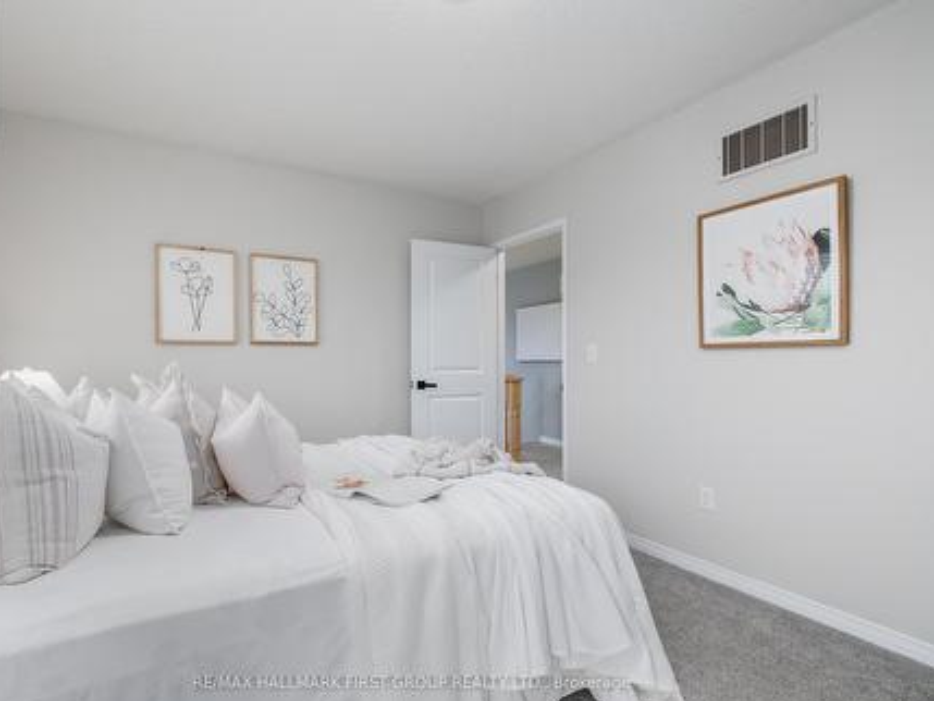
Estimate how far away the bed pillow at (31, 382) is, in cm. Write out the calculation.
Endpoints: (1, 373), (67, 404)
Real span ≈ 35.9 cm
Apparent span = sqrt((67 - 1)^2 + (404 - 373)^2) = 73 px
Focal length ≈ 470 px
Distance from the camera = focal length * real span / apparent span = 470 * 35.9 / 73 = 231.1 cm
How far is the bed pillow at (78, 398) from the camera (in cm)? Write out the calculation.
Endpoints: (86, 376), (72, 416)
Real span ≈ 15.9 cm
Apparent span = sqrt((86 - 72)^2 + (416 - 376)^2) = 42 px
Distance from the camera = focal length * real span / apparent span = 470 * 15.9 / 42 = 177.9 cm
